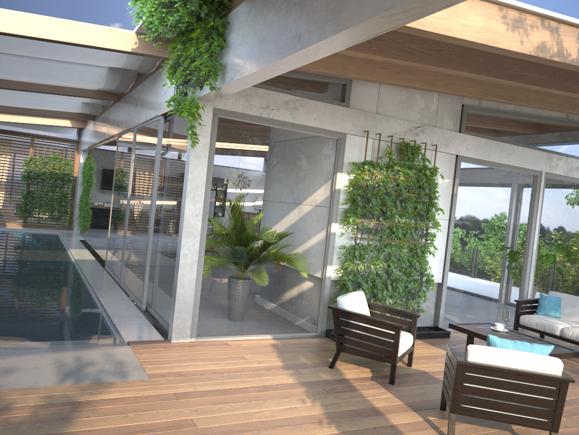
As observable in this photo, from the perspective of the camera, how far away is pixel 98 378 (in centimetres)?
435

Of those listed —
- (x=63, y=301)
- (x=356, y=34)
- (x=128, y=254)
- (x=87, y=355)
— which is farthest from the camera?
(x=128, y=254)

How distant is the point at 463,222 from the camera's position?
7629 millimetres

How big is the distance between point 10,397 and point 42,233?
44.9 ft

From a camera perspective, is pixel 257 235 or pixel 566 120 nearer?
pixel 257 235

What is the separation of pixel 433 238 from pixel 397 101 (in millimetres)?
1978

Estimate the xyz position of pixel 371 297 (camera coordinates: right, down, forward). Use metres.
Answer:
(1.09, 1.06, 6.64)

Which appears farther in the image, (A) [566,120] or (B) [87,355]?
(A) [566,120]

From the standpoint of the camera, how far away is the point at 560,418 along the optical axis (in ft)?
12.0

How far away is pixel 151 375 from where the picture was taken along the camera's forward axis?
452 cm

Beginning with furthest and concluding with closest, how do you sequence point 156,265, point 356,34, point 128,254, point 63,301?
1. point 128,254
2. point 63,301
3. point 156,265
4. point 356,34

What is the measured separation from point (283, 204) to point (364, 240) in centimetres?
132

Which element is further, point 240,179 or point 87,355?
point 240,179

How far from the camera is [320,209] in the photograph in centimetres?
642

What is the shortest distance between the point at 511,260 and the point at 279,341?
4.38 metres

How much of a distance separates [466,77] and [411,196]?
1726mm

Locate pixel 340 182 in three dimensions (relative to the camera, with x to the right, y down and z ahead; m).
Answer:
(0.66, -0.46, 6.49)

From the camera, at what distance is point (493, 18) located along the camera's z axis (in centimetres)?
443

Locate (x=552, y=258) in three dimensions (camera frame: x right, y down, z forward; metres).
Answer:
(4.56, 0.71, 8.69)

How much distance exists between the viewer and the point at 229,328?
19.5 ft

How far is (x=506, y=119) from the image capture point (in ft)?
25.9

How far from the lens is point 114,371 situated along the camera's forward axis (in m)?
4.53

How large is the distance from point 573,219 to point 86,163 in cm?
1325
